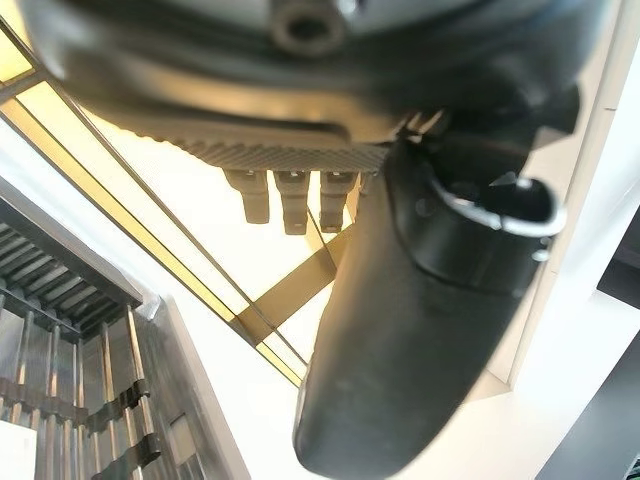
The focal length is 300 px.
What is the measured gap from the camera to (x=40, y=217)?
332 millimetres

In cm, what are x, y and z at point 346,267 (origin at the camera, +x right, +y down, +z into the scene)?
(0.3, 0.3, 7.2)

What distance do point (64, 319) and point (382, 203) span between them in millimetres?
437

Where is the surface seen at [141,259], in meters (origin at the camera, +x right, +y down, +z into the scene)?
(-0.295, 0.008, 0.469)

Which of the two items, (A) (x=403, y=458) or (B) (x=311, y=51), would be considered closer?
(B) (x=311, y=51)

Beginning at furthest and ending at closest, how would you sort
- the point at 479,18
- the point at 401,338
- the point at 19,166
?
the point at 19,166, the point at 401,338, the point at 479,18

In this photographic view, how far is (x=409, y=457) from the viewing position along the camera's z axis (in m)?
0.09

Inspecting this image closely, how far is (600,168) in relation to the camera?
0.63 meters

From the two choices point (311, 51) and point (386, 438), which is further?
point (386, 438)

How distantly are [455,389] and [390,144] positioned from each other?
56 millimetres

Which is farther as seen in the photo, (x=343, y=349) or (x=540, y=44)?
(x=343, y=349)

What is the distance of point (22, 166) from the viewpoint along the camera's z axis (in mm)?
336

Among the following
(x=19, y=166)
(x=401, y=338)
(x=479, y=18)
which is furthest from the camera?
(x=19, y=166)

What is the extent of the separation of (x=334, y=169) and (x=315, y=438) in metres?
0.08

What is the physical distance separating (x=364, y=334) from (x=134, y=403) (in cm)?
31.5

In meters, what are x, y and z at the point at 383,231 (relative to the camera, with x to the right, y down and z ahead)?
(0.010, -0.004, 0.060)

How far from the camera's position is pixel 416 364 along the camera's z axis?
0.225 ft

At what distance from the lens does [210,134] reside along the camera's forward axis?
0.06m

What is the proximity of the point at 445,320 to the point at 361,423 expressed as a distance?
0.04 m

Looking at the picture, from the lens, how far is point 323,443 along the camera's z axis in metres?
0.09

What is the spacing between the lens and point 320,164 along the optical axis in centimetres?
7.6

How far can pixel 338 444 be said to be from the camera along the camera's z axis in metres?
0.09

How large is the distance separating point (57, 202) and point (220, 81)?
44.0cm
